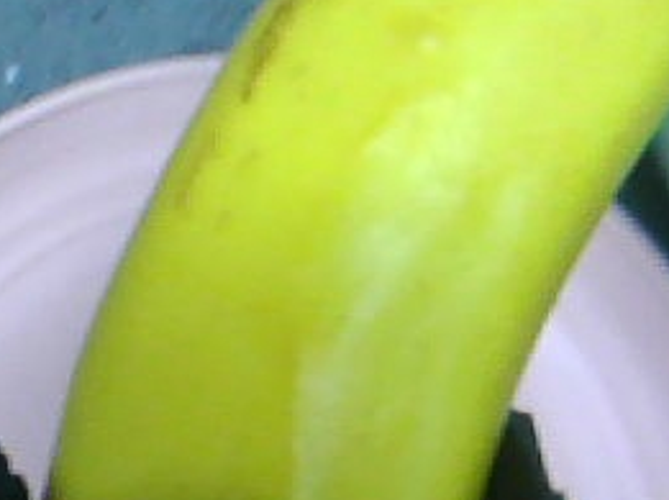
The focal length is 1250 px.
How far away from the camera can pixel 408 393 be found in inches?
3.88

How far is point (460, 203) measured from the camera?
99mm

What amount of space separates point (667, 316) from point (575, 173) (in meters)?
0.164

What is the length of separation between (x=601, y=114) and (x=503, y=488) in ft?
0.112

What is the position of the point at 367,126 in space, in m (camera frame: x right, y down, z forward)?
(0.003, -0.010, 0.099)

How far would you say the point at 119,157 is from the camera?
0.838ft

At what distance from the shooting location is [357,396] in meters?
0.097

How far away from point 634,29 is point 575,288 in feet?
0.540

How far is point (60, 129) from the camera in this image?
0.814 feet

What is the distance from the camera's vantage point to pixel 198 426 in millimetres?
97

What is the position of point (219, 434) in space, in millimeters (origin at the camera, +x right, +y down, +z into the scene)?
(-9, 14, 97)

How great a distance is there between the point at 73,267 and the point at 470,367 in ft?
0.536

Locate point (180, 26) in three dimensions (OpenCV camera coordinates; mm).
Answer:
(-36, -52, 292)

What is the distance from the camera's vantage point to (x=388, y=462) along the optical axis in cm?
9.8

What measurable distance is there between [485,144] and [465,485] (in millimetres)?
28

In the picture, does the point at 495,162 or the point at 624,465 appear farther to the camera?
the point at 624,465

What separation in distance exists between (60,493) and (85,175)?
154 mm

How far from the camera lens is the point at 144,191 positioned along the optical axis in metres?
0.259

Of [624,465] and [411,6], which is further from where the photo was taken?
[624,465]

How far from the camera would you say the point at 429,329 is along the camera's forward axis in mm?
99
